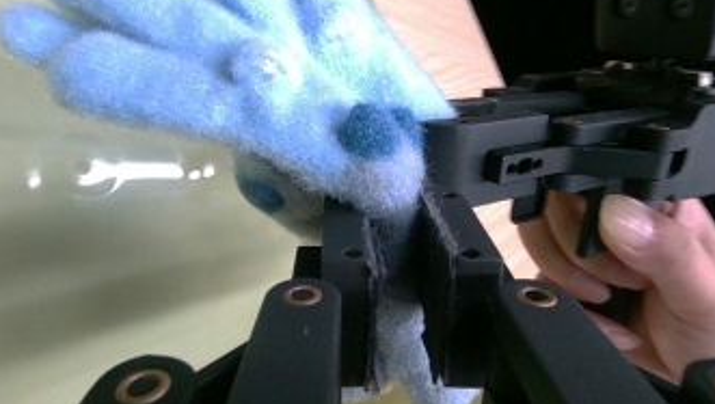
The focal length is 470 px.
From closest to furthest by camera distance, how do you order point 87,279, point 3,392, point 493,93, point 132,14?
point 132,14, point 3,392, point 87,279, point 493,93

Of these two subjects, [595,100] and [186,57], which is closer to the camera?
[186,57]

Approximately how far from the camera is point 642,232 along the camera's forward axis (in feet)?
0.505

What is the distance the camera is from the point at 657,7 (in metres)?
0.169

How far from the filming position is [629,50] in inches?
7.22

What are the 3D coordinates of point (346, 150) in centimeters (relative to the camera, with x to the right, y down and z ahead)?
(-0.2, -1.0, 9.1)

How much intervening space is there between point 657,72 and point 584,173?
74mm

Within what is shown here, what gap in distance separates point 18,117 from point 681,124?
211mm

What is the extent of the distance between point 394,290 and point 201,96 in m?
0.053

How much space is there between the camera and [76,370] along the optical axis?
5.86 inches

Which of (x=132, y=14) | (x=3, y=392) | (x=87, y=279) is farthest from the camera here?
(x=87, y=279)

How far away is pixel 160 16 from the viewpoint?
0.082 m

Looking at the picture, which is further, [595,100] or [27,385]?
[595,100]

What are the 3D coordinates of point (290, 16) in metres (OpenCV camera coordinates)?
(-0.014, -0.038, 0.095)

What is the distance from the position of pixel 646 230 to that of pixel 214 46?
0.473ft

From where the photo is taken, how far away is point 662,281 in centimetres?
17.3

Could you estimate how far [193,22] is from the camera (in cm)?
8.4

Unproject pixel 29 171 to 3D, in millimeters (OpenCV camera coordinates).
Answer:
(-110, -10, 153)

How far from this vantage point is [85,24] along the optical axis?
0.082 metres

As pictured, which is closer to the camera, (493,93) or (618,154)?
(618,154)

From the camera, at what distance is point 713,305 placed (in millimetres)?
179

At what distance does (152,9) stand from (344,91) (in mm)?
39

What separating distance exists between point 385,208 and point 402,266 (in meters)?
0.013
